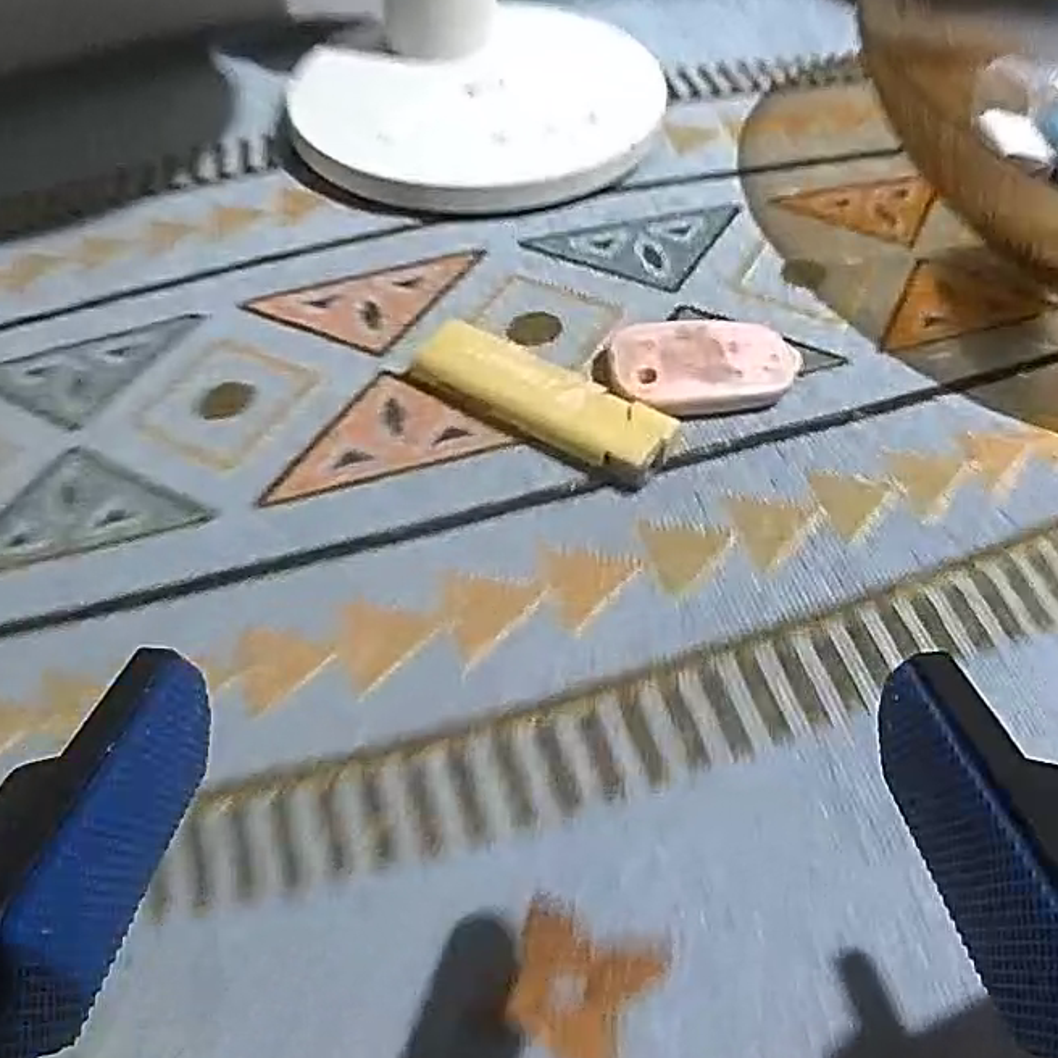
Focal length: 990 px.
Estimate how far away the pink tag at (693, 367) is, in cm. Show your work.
Physical size ≈ 6.0 cm
Opposite edges: (600, 367), (800, 367)
Size in pixels = 800 − 600 = 200 px
Depth = focal length × physical size / size in pixels = 990 × 6.0 / 200 = 29.7 cm
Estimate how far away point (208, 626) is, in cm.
23.7
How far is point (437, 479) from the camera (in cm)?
27.2
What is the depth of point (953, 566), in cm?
25.1
